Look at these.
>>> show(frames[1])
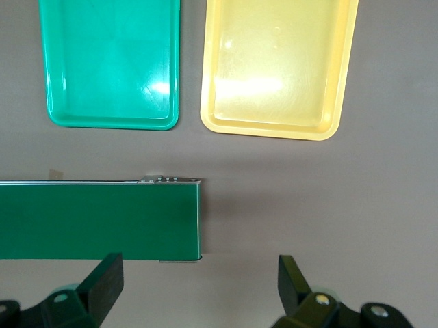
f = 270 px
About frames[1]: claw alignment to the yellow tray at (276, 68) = Right: 12 centimeters, up: 20 centimeters.
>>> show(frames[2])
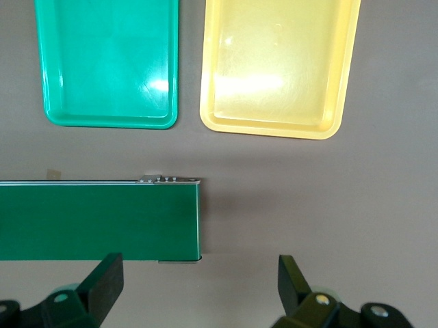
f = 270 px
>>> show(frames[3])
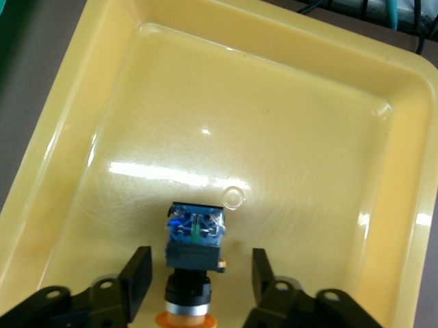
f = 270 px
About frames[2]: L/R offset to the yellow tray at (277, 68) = Right: 12 centimeters.
